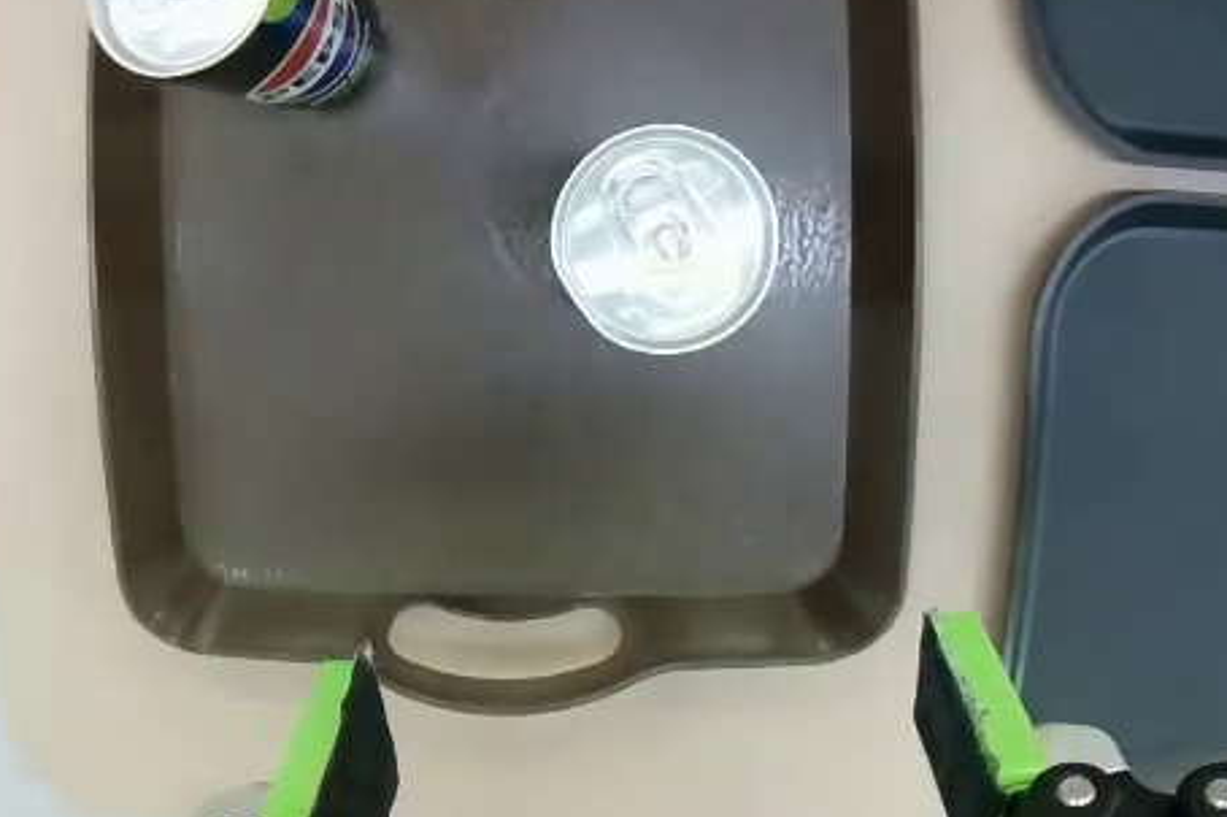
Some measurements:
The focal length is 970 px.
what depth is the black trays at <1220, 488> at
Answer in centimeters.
35.1 cm
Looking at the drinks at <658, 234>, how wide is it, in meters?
0.052 m
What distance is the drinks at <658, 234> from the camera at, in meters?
0.215 m
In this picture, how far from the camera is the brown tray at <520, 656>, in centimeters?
35.2 cm
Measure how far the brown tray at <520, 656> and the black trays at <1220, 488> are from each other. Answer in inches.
11.7 in
